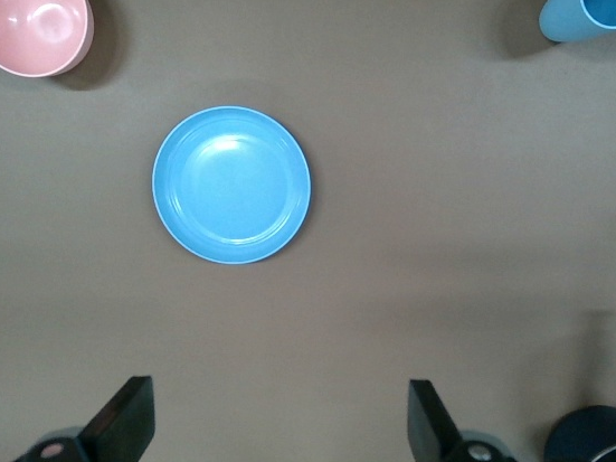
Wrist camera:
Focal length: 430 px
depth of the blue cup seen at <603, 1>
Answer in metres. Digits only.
0.503

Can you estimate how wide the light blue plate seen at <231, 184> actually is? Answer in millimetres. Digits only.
201

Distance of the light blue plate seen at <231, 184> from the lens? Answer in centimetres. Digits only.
56.0

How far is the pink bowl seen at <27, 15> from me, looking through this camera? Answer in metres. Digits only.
0.518

